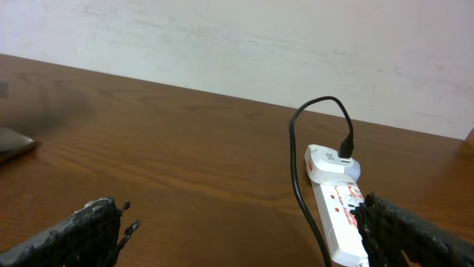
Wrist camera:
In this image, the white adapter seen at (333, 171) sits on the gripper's right.
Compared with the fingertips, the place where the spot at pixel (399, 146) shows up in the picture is higher.
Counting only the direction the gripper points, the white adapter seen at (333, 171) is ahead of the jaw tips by 0.219 m.
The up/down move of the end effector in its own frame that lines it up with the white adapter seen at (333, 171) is 0.123 m down.
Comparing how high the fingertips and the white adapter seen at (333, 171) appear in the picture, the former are lower.
